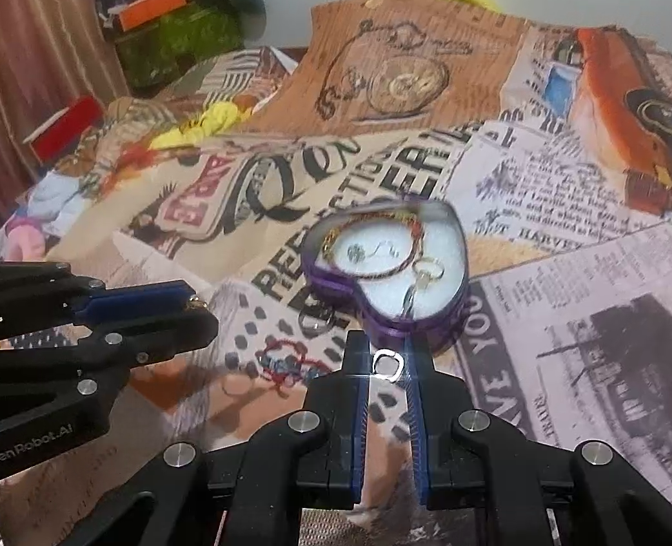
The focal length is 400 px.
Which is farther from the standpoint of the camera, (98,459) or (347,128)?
(347,128)

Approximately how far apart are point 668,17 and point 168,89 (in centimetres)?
170.4

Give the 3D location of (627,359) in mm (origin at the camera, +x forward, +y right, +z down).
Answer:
(174, 159, 51)

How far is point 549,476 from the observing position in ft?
0.20

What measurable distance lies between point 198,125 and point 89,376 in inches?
24.12

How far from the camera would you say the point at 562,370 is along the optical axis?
18.3 centimetres

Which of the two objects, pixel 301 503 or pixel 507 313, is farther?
pixel 507 313

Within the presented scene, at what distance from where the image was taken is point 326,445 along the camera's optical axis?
78 mm

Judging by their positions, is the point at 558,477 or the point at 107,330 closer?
the point at 558,477

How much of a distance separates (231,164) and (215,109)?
37.9 centimetres

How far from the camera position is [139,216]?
1.124 ft

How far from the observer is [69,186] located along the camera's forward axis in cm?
74.4

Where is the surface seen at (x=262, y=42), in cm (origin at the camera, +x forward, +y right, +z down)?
(163.8, -37.2, -107.6)

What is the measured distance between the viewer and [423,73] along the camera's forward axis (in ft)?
1.82

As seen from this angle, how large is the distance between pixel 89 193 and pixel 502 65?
814mm

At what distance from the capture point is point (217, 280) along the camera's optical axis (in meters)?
0.28

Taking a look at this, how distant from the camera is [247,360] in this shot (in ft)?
0.72

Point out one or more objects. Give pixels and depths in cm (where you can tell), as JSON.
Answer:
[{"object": "green bag", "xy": [179, 33], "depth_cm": 131.0}, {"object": "dark ring", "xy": [314, 323]}, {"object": "small silver ring", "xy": [385, 354]}, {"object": "purple heart-shaped tin", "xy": [444, 318], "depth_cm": 19.7}]
